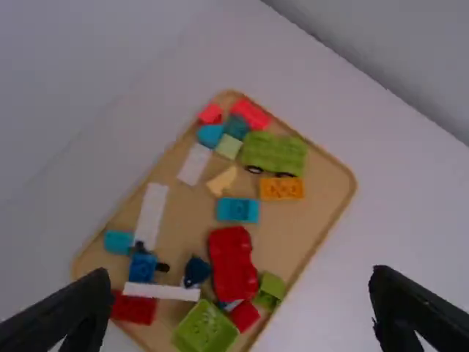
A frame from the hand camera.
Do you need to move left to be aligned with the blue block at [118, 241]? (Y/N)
Y

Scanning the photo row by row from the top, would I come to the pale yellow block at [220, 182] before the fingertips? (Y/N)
Y

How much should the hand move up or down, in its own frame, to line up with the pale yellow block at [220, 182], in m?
0.113 meters down

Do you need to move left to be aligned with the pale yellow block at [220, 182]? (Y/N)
Y

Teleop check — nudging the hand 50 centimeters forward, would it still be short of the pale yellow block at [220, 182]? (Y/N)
N

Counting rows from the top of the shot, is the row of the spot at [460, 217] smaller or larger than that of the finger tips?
smaller

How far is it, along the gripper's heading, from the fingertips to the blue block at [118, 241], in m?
0.243 meters

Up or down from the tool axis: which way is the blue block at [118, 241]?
down

